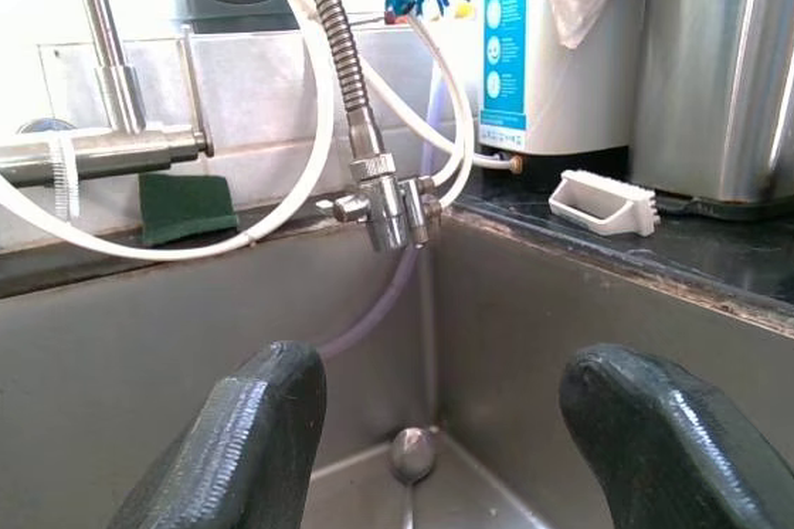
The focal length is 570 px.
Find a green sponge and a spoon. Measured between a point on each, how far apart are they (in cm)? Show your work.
Green sponge: at (182, 207), depth ≈ 40.1 cm
Spoon: at (411, 448), depth ≈ 48.9 cm
Difference across the image ≈ 25.0 cm
Depth difference = 48.9 − 40.1 = 8.8 cm
Straight-line distance = √(difference across the image² + depth difference²) = √(25.0² + 8.8²) = 26.5 cm
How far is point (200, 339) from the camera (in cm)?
39.9
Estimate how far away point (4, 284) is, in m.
0.344
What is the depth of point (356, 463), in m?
0.501
